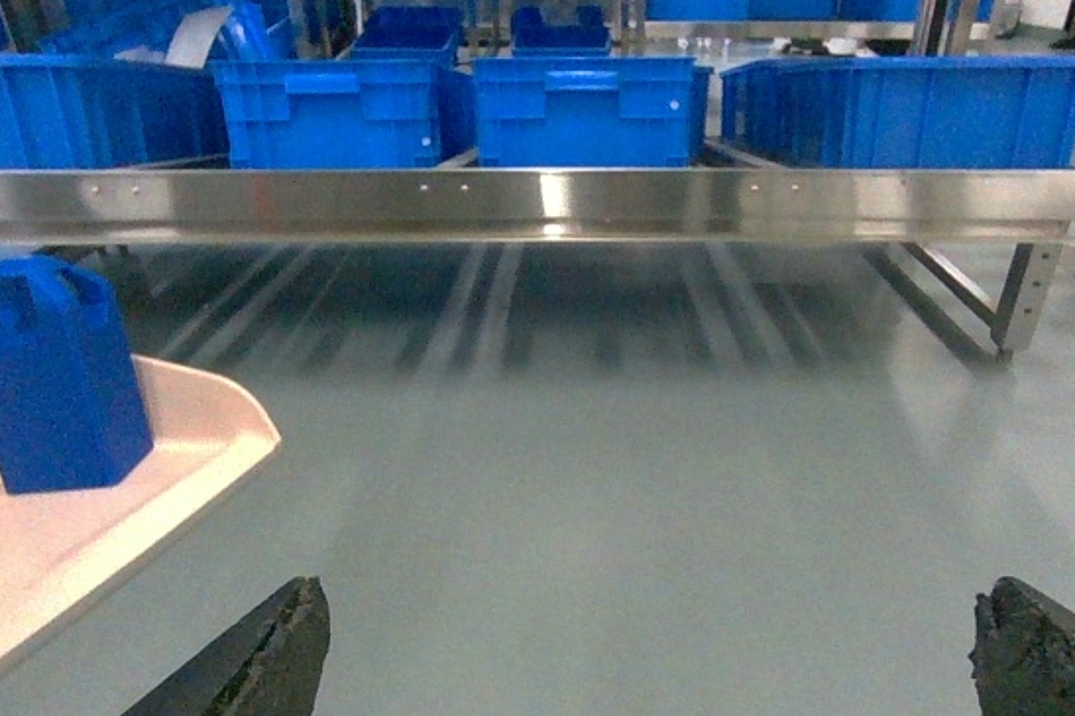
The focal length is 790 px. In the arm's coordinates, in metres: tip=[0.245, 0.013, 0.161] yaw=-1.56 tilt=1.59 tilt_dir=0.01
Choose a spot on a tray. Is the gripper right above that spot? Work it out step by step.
Tray: at (20, 565)
Spot straight below the gripper: below the image
Error right in the image ≈ -0.203 m
Error up in the image ≈ 0.134 m
Image right, in the arm's axes = (cos(yaw), sin(yaw)) = (cos(-1.56), sin(-1.56)) = (0.011, -1.000)
Image up, in the arm's axes = (-sin(yaw), cos(yaw)) = (1.000, 0.011)
Move = error right × image right + error up × image up = -0.203 × (0.011, -1.000) + 0.134 × (1.000, 0.011) = (0.132, 0.204) m
New position = tip + move = (0.245, 0.013) + (0.132, 0.204) = (0.377, 0.217) m
Distance to move = √(0.132² + 0.204²) = 0.243 m
Lined up (within 0.02 m)? 0.243 ≥ 0.02, so no
